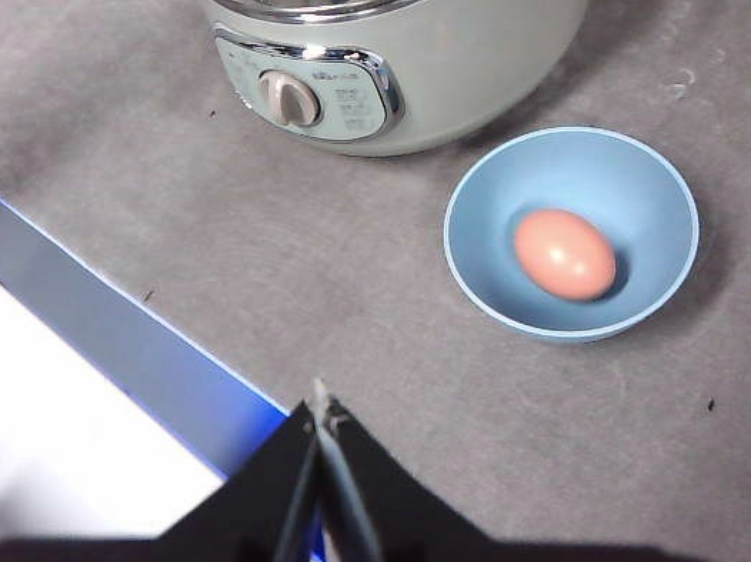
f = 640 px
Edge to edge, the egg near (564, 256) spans 0.057m.
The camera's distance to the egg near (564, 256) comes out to 0.341m.
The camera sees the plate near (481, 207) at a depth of 0.366m.
